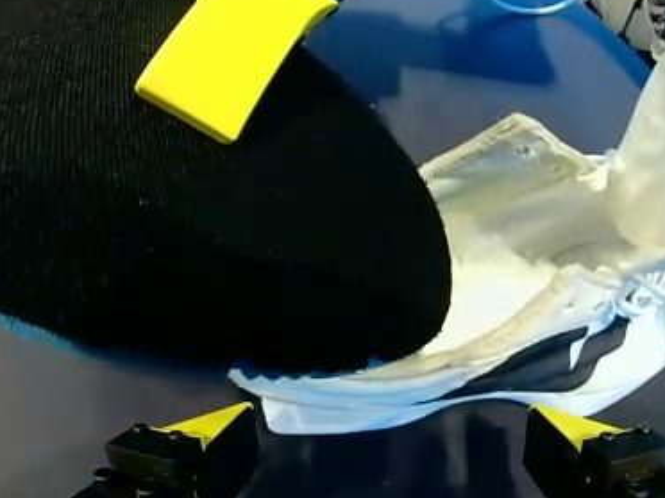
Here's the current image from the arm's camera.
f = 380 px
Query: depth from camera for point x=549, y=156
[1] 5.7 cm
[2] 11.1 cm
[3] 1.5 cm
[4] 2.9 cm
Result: 2
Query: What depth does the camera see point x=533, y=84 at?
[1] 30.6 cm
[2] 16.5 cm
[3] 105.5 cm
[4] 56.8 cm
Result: 1
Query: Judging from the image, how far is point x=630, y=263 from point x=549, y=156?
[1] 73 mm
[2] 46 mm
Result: 2
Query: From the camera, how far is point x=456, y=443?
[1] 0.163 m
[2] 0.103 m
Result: 1
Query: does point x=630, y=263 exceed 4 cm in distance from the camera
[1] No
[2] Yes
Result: 2
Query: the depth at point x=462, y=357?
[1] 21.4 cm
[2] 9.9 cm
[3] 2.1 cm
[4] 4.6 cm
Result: 2
